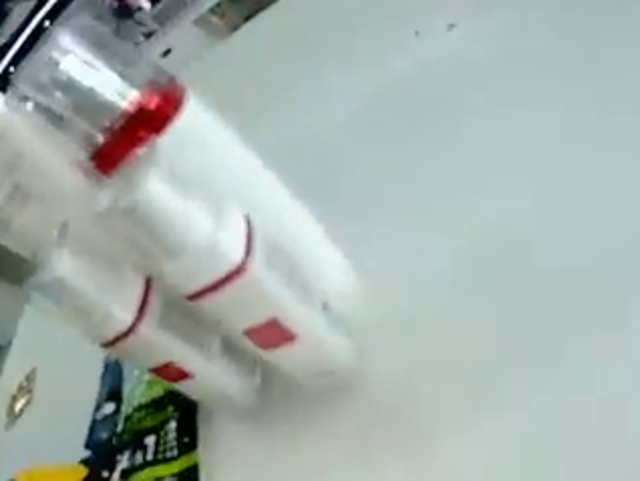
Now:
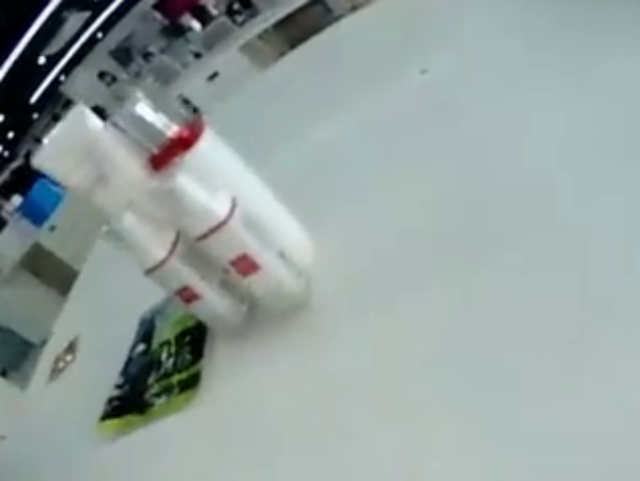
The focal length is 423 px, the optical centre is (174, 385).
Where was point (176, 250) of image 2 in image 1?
[148, 307]
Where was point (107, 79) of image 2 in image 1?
hidden
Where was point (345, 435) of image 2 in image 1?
out of view
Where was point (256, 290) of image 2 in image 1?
[283, 364]
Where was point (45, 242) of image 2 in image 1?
[2, 241]
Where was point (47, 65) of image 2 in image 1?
out of view
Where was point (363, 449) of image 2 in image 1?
out of view
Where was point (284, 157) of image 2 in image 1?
[276, 135]
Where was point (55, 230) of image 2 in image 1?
hidden
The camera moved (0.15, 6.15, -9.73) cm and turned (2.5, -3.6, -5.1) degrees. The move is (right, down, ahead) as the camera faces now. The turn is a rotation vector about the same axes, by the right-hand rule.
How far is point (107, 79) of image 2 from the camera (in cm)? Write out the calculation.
In image 1: hidden, so can't triangulate
Depth by eye ~ 439.1 cm
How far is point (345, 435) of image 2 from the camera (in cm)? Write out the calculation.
In image 1: out of view, so can't triangulate
Depth by eye ~ 18.7 cm
